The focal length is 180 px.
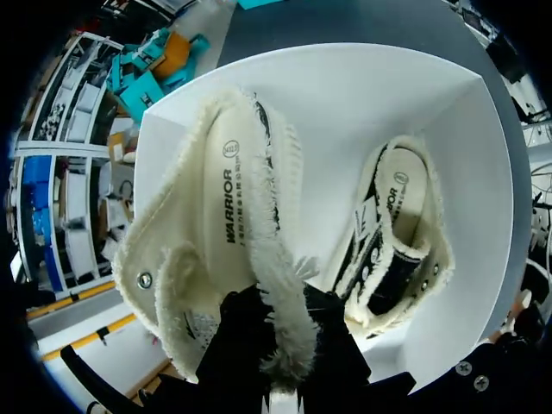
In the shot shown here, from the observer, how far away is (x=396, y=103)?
4.97 inches

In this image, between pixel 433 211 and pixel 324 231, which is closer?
pixel 433 211

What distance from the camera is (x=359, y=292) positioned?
0.13m

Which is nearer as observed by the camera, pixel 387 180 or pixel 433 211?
pixel 433 211

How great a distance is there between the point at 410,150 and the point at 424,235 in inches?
3.53

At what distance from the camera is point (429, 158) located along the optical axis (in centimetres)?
14.7

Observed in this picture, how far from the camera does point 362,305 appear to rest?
130mm

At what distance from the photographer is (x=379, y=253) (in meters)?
0.12

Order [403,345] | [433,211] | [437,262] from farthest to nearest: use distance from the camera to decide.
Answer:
[403,345], [433,211], [437,262]

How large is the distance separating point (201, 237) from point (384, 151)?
18.0 cm

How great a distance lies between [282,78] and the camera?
0.11 meters

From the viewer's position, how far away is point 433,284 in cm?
10.2

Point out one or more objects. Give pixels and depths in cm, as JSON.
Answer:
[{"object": "cream sneaker", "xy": [226, 197], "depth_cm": 12.0}, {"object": "white shoebox", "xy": [345, 95], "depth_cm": 13.0}]

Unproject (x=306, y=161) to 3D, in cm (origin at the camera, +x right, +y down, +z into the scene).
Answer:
(2.7, -6.3, 21.2)

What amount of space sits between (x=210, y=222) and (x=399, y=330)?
289 millimetres

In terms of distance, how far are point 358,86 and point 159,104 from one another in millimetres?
172

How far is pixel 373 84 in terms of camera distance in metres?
0.10

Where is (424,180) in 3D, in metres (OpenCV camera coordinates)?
(0.153, -0.036, 0.153)
